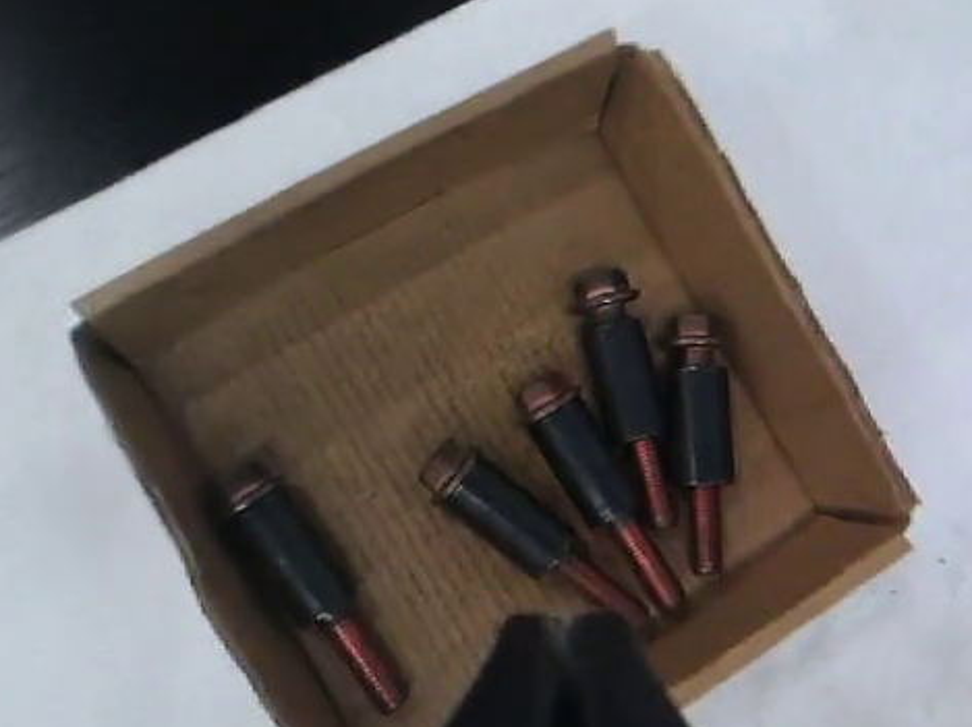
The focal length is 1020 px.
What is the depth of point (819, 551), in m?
0.288
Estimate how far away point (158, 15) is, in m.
0.288
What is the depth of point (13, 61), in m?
0.281
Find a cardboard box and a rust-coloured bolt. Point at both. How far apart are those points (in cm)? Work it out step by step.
Cardboard box: at (359, 322), depth ≈ 29.2 cm
Rust-coloured bolt: at (566, 431), depth ≈ 28.6 cm
Gap in the image plane ≈ 6.7 cm
Depth gap = 29.2 − 28.6 = 0.6 cm
Distance = √(gap in the image plane² + depth gap²) = √(6.7² + 0.6²) = 6.7 cm
